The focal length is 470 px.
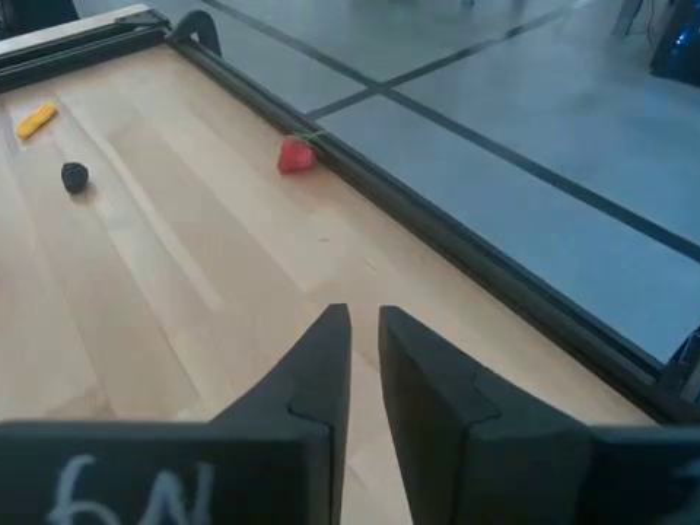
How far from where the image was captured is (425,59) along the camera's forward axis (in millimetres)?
2549

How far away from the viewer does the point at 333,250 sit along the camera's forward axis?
36.5 cm

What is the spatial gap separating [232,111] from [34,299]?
0.942 feet

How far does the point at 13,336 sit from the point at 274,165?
9.94 inches

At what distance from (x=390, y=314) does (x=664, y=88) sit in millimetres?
2751

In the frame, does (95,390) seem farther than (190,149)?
No

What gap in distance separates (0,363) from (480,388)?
13.03 inches

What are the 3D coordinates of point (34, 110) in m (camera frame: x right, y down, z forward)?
(-0.372, -0.180, 0.531)

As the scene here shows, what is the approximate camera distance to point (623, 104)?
86.28 inches

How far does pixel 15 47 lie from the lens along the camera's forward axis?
63.3cm

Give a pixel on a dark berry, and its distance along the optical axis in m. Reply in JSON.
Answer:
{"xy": [75, 177], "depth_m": 0.414}

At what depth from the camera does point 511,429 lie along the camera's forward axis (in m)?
0.060

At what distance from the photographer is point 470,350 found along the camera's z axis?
0.983 ft

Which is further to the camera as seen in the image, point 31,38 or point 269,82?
point 269,82

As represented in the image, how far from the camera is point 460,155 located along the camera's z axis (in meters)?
1.911

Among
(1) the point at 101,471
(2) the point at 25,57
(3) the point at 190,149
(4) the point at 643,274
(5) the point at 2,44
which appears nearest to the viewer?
(1) the point at 101,471

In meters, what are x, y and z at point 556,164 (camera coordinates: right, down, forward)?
(0.780, -0.375, 1.864)

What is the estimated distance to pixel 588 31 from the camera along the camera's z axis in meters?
2.793
